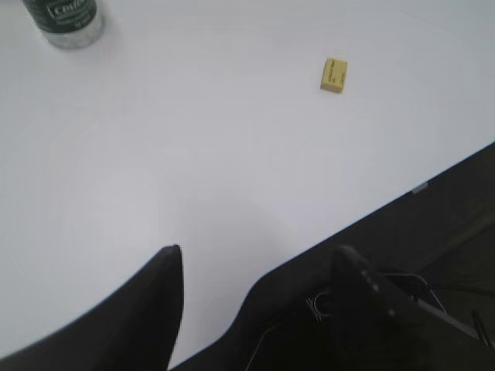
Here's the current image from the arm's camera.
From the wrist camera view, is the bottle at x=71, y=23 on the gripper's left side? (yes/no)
yes
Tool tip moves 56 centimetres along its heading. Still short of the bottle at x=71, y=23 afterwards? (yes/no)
no
